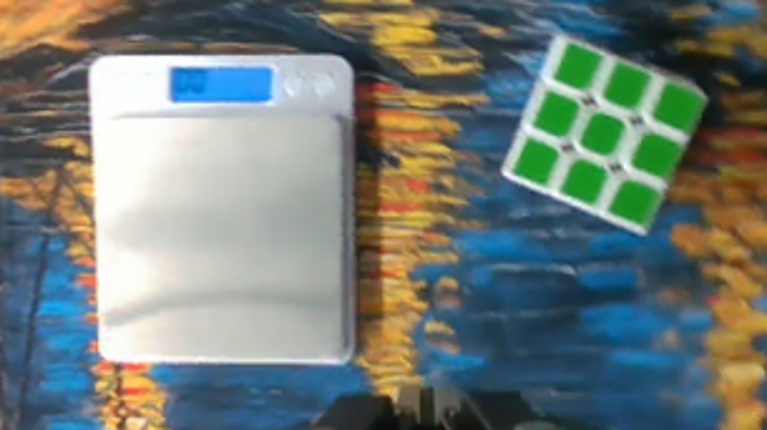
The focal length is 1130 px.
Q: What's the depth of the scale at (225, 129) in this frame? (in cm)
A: 44.7 cm.
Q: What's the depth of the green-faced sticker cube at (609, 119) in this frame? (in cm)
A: 39.9 cm.
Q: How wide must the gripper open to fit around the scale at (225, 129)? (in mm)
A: 103 mm.
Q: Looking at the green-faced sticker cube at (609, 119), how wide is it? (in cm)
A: 5.7 cm.
